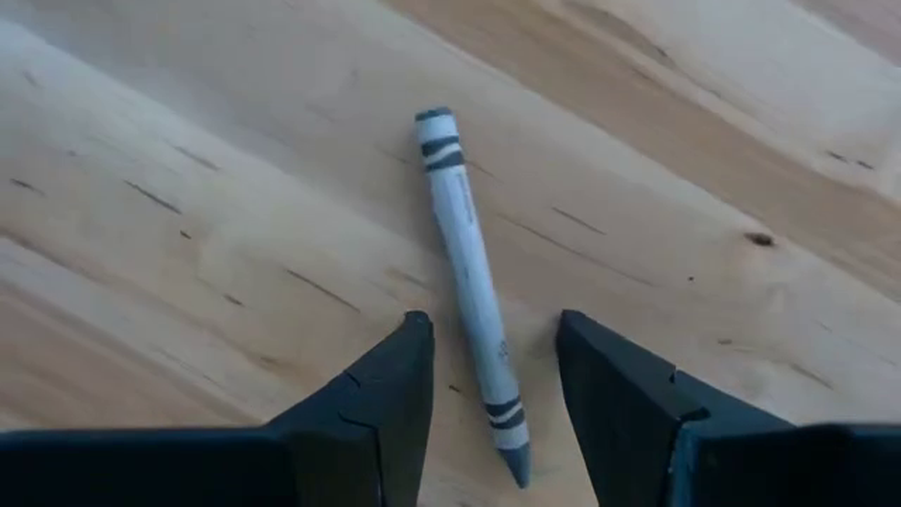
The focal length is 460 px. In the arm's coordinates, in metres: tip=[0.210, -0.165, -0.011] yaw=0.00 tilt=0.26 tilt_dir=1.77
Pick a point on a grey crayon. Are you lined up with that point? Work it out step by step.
Grey crayon: at (473, 304)
Going straight down, the gripper lands at: (503, 330)
Offset right in the image ≈ -0.007 m
Offset up in the image ≈ 0.007 m
Image right, in the arm's axes = (cos(yaw), sin(yaw)) = (cos(0.00), sin(0.00)) = (1.000, 0.000)
Image up, in the arm's axes = (-sin(yaw), cos(yaw)) = (0.000, 1.000)
Move = offset right × image right + offset up × image up = -0.007 × (1.000, 0.000) + 0.007 × (0.000, 1.000) = (-0.007, 0.007) m
Target = tip + move = (0.210, -0.165) + (-0.007, 0.007) = (0.203, -0.158) m
Distance to move = √((-0.007)² + 0.007²) = 0.010 m
Lined up (within 0.02 m)? 0.010 < 0.02, so yes
